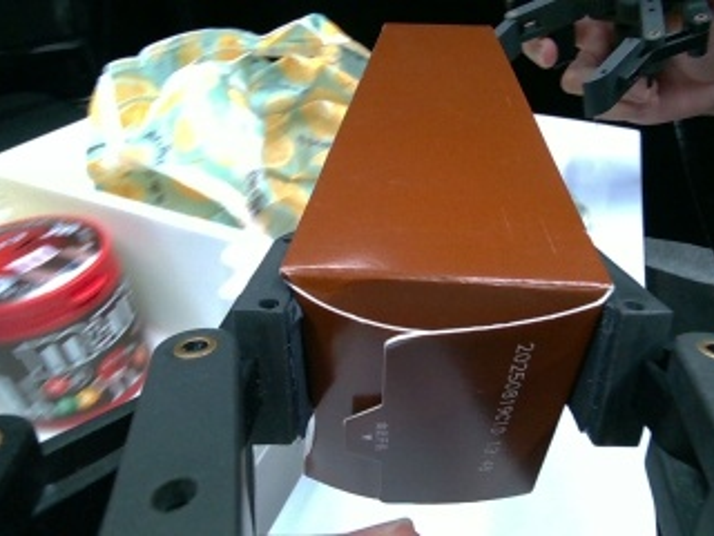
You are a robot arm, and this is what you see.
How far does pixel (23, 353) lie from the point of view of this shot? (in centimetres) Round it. Along the camera's viewing axis, pixel (23, 353) is 20 cm out.
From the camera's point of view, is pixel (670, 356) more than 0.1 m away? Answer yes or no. no
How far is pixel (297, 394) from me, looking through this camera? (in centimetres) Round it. The distance from the camera to pixel (297, 394) is 9 cm.
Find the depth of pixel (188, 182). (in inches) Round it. The estimated depth of pixel (188, 182) from the camera is 9 in.
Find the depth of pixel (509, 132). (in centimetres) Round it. Pixel (509, 132) is at a depth of 13 cm.
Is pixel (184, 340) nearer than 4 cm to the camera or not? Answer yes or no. no
